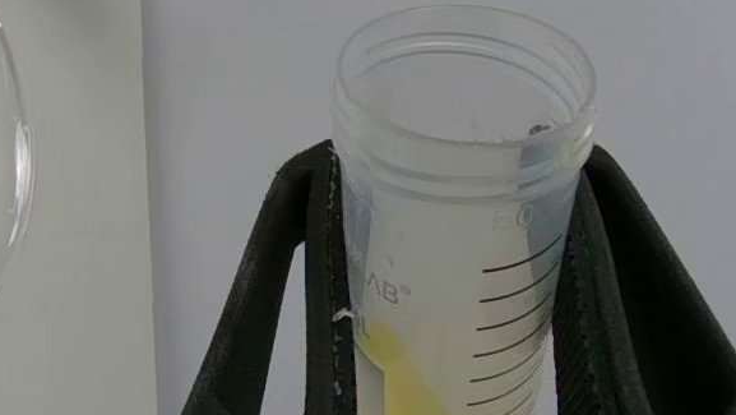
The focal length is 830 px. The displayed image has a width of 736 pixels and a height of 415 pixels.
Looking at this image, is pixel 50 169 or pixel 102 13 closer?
pixel 50 169

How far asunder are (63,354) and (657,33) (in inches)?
11.07

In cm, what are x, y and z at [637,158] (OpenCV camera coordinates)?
(11.5, -2.1, 35.4)

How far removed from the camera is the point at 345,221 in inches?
3.85

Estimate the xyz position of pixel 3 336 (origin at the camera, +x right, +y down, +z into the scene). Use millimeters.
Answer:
(-126, 44, 287)

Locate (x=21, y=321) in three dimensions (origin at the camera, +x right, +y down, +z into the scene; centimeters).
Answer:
(-12.4, 4.0, 29.8)

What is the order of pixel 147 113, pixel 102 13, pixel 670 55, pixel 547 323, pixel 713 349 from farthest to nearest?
1. pixel 147 113
2. pixel 102 13
3. pixel 670 55
4. pixel 547 323
5. pixel 713 349

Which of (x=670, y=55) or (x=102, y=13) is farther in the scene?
(x=102, y=13)

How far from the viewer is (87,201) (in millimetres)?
355

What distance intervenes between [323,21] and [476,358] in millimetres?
334

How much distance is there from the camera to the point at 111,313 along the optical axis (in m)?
0.36

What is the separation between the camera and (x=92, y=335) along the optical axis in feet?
1.11

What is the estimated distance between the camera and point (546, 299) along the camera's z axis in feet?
0.32

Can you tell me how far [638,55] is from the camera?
14.35 inches

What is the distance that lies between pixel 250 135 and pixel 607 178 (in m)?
0.33

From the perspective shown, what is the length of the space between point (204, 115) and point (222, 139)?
17 mm

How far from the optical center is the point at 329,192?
9.9 centimetres

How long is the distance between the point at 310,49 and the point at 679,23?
172mm

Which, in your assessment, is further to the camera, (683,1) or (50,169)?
(683,1)

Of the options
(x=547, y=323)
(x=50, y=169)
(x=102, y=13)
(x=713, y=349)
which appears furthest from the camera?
(x=102, y=13)

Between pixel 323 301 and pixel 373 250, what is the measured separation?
0.01 meters

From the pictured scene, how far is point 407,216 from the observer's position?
0.293 ft

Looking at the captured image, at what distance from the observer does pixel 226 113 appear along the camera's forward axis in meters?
0.41
